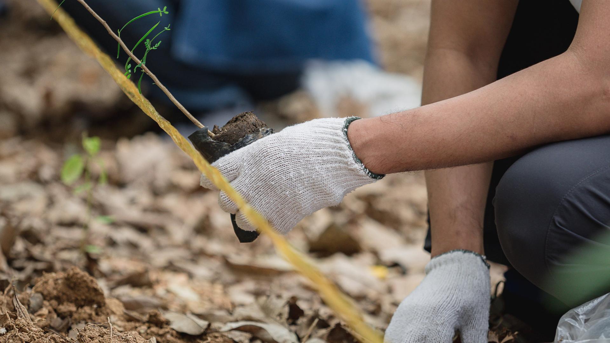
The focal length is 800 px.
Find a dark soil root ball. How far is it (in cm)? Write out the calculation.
Position in the image: (228, 144)
Endpoints: (230, 120), (240, 241)
Span in pixels = √((240 − 230)² + (241 − 120)²) = 121 px
Physical span ≈ 13.6 cm
Distance from the camera = focal length × physical span ÷ span in pixels = 800 × 13.6 ÷ 121 = 89.9 cm
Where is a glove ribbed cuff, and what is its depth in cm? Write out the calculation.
Position in the image: (354, 154)
Endpoints: (345, 119), (372, 178)
Span in pixels = √((372 − 345)² + (178 − 119)²) = 65 px
Physical span ≈ 7.1 cm
Distance from the camera = focal length × physical span ÷ span in pixels = 800 × 7.1 ÷ 65 = 87.4 cm
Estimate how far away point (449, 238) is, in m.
1.011
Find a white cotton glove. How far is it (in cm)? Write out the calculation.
Position in the image: (293, 172)
Endpoints: (202, 185), (354, 154)
Span in pixels = √((354 − 202)² + (185 − 154)²) = 155 px
Physical span ≈ 16.9 cm
Distance from the camera = focal length × physical span ÷ span in pixels = 800 × 16.9 ÷ 155 = 87.2 cm
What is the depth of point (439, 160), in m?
0.848
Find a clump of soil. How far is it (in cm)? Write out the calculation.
Position in the image: (74, 297)
Endpoints: (34, 285), (122, 311)
Span in pixels = √((122 − 34)² + (311 − 285)²) = 92 px
Physical span ≈ 10.8 cm
Distance from the camera = focal length × physical span ÷ span in pixels = 800 × 10.8 ÷ 92 = 93.9 cm
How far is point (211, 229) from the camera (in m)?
1.411
